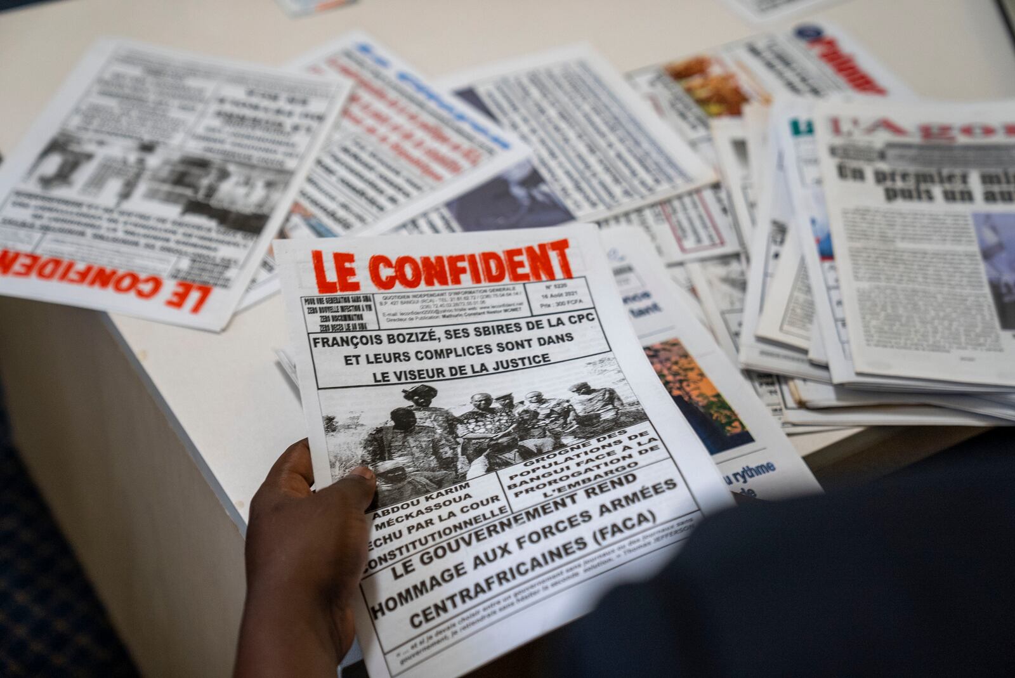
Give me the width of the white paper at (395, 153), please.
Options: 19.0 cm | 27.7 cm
19.0 cm

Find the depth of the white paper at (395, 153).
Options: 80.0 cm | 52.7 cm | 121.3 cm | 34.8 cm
80.0 cm

